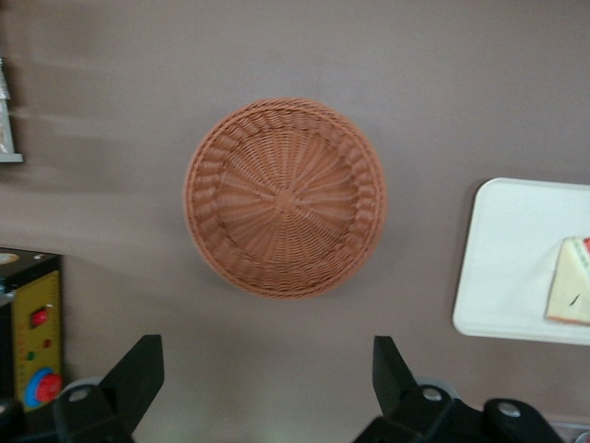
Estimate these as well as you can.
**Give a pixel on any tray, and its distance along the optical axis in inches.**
(508, 258), 23.0 inches

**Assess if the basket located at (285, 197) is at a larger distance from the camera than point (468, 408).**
Yes

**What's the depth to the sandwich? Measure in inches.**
22.0 inches

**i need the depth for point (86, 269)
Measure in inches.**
23.7 inches

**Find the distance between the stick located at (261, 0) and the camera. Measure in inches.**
I can't answer that: there isn't a stick in the photo.

